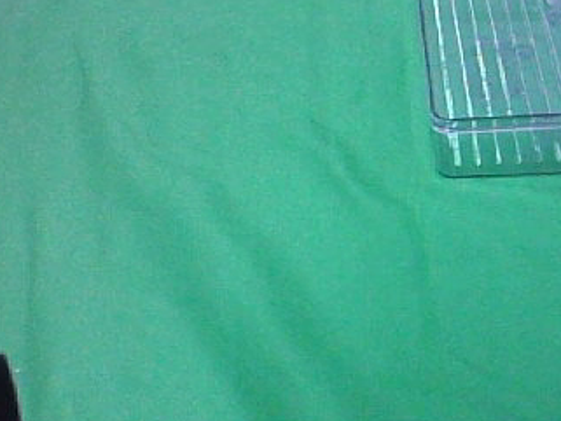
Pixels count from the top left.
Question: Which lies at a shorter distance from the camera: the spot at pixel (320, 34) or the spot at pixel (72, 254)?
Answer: spot at pixel (72, 254)

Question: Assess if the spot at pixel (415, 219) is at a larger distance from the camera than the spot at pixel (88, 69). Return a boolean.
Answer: false

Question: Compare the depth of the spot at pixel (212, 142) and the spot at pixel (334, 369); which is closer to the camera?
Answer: spot at pixel (334, 369)

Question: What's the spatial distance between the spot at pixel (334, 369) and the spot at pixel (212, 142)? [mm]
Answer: 156

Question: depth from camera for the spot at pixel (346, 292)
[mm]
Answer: 415

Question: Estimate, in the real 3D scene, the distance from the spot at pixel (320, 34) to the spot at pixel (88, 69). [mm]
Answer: 141

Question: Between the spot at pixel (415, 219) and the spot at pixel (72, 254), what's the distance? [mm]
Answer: 173

